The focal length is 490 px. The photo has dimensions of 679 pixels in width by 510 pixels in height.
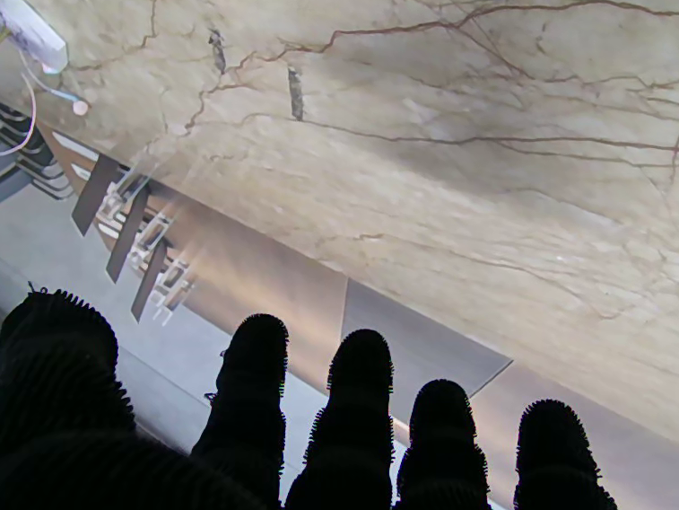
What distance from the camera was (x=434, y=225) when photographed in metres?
0.333

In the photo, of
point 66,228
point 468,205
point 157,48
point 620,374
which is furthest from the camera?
point 66,228

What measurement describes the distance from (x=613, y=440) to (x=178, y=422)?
48.8 cm

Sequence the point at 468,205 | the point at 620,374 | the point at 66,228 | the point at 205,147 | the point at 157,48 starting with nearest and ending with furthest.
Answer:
the point at 468,205 → the point at 157,48 → the point at 620,374 → the point at 205,147 → the point at 66,228

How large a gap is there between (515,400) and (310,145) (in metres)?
0.376

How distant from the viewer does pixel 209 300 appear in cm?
65.1

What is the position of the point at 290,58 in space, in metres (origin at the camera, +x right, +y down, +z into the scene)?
(-0.026, -0.102, 0.253)

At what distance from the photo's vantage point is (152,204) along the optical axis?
73.6 cm

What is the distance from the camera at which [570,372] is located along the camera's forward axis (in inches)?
17.42

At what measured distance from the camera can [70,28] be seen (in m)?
0.379

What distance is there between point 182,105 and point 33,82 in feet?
1.104

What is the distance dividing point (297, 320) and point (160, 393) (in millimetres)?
196

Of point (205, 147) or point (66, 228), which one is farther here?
point (66, 228)

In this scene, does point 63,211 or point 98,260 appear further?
point 63,211

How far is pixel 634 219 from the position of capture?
0.708ft

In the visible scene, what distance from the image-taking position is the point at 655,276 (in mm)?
244

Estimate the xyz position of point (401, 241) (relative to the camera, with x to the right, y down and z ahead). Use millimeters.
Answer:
(50, -10, 394)

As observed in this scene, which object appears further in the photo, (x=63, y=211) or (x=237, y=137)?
(x=63, y=211)

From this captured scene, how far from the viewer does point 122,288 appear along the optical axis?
690 mm

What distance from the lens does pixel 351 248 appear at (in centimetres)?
48.2

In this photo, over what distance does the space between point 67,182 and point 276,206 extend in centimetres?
50.5

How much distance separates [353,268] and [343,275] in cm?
8.0

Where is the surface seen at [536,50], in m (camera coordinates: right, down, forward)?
(0.068, -0.070, 0.167)
